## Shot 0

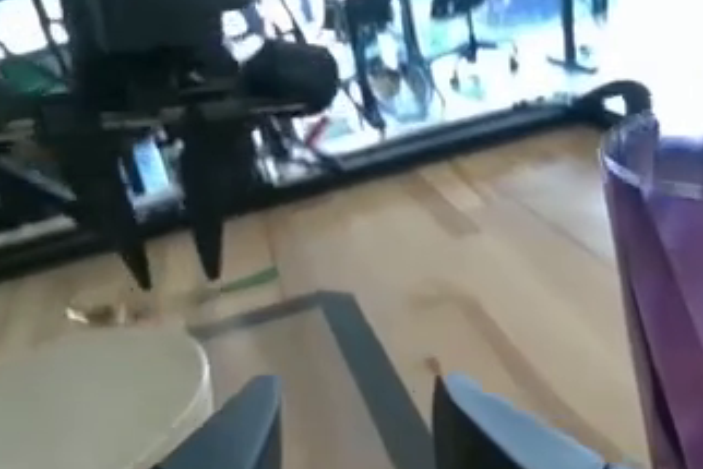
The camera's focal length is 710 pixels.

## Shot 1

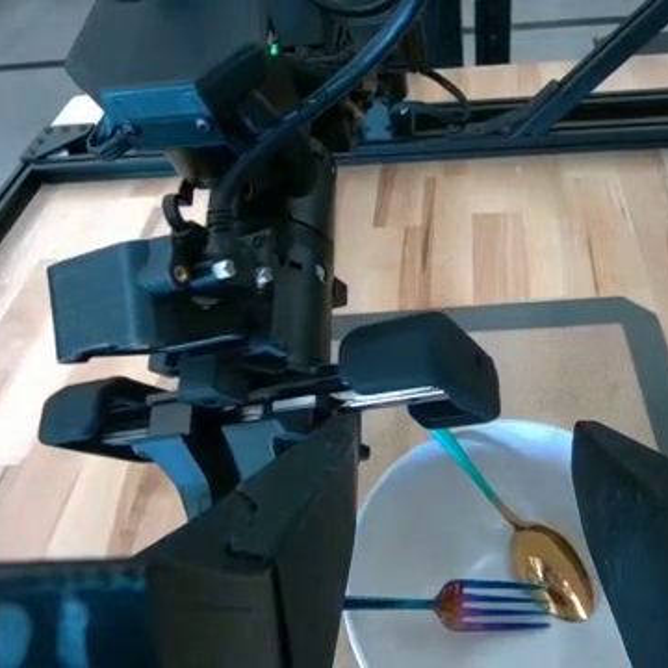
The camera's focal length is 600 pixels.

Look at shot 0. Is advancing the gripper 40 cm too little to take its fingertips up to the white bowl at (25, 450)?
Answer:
No
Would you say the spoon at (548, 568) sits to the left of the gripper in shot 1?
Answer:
No
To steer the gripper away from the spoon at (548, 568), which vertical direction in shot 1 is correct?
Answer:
up
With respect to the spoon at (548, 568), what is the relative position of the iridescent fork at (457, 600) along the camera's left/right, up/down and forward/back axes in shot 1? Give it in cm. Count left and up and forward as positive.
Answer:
(4.7, -0.8, -1.8)
